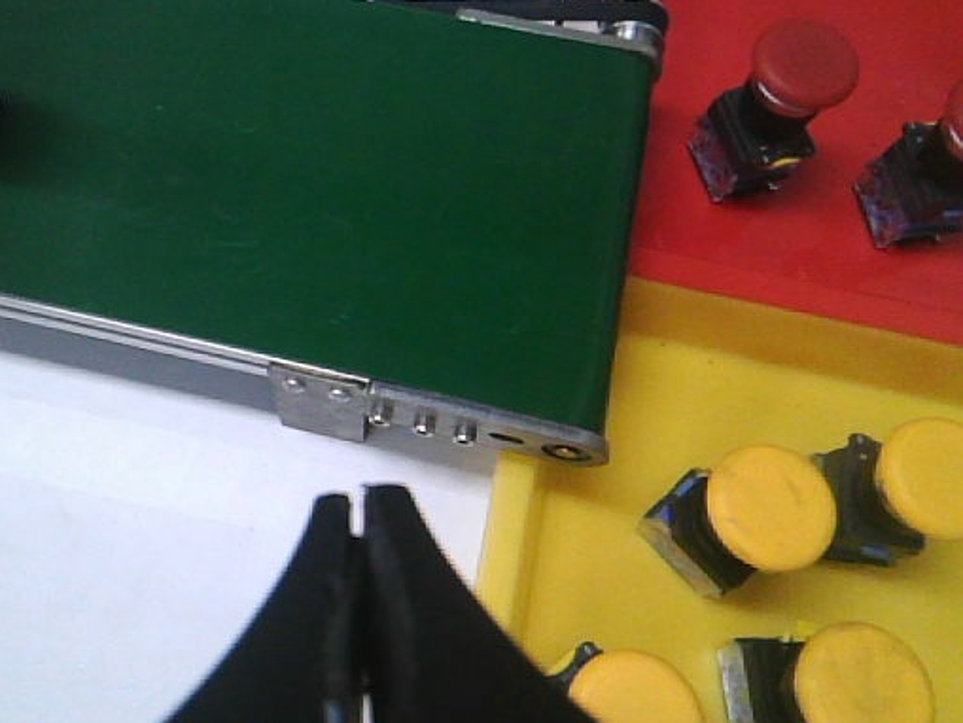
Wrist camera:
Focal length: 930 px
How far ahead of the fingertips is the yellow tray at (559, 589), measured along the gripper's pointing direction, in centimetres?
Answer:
Around 18.8 centimetres forward.
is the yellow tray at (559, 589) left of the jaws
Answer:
No.
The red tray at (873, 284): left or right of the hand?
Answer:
Easy: right.
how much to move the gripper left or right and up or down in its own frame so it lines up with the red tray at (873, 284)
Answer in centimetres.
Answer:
Shift 20.9 centimetres right and 5.5 centimetres down.
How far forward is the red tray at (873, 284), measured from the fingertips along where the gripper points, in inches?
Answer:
Still 10.6 inches.
